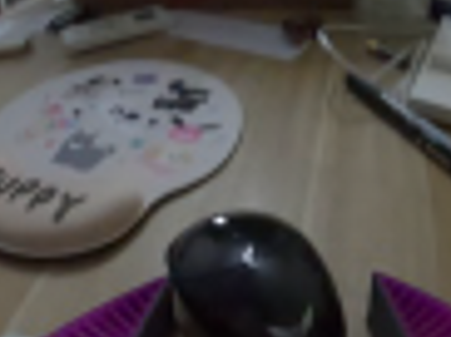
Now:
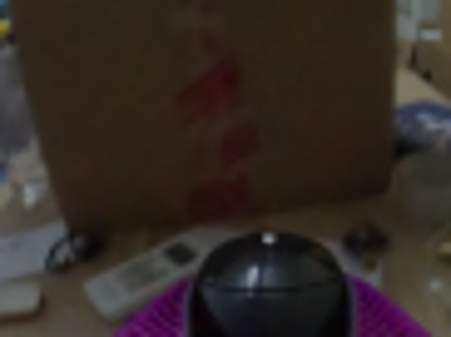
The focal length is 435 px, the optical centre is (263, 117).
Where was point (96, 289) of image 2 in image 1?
[70, 32]
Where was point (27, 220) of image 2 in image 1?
[50, 8]
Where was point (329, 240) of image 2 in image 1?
[275, 26]
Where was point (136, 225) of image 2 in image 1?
[127, 5]
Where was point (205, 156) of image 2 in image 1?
out of view
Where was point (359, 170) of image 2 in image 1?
out of view
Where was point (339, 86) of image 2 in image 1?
out of view
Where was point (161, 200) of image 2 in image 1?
out of view
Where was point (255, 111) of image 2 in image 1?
out of view
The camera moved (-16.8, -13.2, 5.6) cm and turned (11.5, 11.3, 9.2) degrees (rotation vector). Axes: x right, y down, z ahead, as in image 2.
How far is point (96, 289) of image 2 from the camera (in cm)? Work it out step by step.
Match in image 1: (70, 32)
Lens distortion: too large to triangulate
Estimated depth ≈ 37.7 cm
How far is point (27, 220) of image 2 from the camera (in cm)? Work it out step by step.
Match in image 1: (50, 8)
Lens distortion: too large to triangulate
Estimated depth ≈ 52.4 cm
